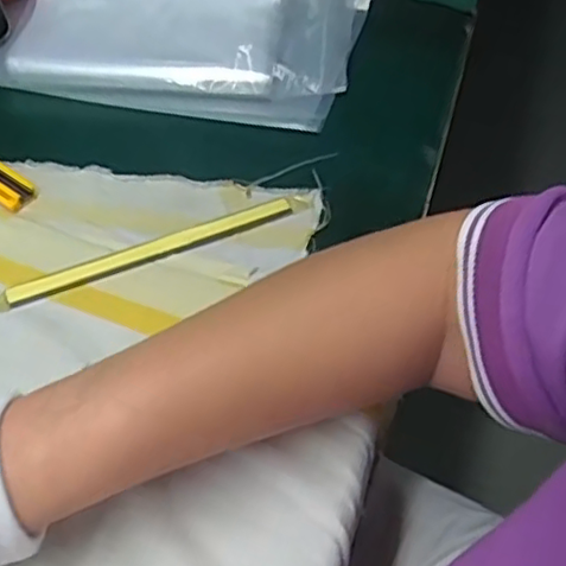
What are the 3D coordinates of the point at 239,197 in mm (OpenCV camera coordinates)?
(-29, -52, 465)

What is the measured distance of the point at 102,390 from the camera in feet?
0.931

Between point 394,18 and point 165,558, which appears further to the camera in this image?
point 394,18

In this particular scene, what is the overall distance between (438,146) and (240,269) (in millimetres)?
168

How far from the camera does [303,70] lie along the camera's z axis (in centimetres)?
51.7

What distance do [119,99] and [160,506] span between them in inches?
12.25

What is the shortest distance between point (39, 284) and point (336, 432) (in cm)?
19.1

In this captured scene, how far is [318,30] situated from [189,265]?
21.2 centimetres

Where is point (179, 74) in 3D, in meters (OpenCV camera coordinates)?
(-0.074, -0.145, 0.528)

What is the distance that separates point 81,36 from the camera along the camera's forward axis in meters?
0.546

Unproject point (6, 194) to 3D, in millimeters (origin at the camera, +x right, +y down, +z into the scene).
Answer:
(-175, -56, 459)

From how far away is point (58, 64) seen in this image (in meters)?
0.534

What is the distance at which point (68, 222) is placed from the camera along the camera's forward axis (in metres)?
0.453

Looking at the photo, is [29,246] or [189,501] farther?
[29,246]

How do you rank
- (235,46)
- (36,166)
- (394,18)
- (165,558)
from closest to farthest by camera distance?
(165,558), (36,166), (235,46), (394,18)

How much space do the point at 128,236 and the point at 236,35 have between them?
0.592 ft

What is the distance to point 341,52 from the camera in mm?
543

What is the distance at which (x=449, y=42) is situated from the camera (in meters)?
0.580

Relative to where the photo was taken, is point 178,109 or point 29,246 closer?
point 29,246

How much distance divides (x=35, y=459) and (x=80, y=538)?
0.069 meters

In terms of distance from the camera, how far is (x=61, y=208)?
1.509 ft

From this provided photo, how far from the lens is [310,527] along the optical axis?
1.081 ft

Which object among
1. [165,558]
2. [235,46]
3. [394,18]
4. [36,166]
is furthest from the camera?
[394,18]
